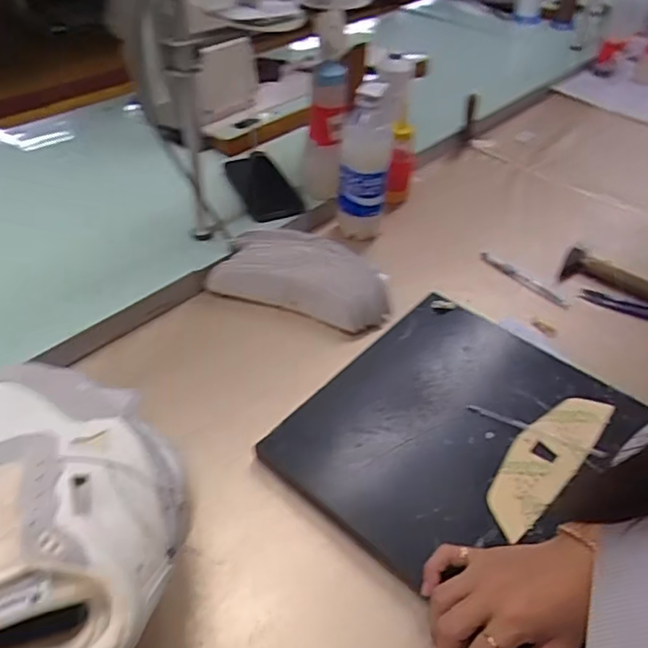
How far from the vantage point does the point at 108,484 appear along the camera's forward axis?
38.1 centimetres

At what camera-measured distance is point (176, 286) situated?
684 millimetres

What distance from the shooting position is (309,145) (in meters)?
0.787

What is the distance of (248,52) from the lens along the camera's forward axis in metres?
0.968

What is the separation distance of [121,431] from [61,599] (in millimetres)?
122

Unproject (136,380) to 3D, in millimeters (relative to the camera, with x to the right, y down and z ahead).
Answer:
(-200, 60, 611)

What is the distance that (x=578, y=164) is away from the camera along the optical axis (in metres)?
0.991

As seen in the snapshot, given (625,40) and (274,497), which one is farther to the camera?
(625,40)

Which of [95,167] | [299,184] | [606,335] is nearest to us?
[606,335]

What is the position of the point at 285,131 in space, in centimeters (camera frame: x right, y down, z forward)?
(-6.5, -32.4, 96.3)

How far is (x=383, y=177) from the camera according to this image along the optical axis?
741 millimetres

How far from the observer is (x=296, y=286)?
67.2 centimetres

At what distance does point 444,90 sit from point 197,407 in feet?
3.350

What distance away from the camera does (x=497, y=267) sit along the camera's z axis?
76.9cm

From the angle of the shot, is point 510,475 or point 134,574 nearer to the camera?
point 134,574

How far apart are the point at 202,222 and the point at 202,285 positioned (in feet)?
0.319

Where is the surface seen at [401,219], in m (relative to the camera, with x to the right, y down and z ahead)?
(0.116, -0.156, 0.854)

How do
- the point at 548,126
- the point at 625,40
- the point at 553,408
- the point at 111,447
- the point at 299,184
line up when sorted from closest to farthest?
the point at 111,447 → the point at 553,408 → the point at 299,184 → the point at 548,126 → the point at 625,40

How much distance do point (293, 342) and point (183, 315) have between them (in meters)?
0.137

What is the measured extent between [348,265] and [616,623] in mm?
459

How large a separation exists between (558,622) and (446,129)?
119.8cm

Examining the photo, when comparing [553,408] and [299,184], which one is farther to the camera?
[299,184]

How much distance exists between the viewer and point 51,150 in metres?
0.936
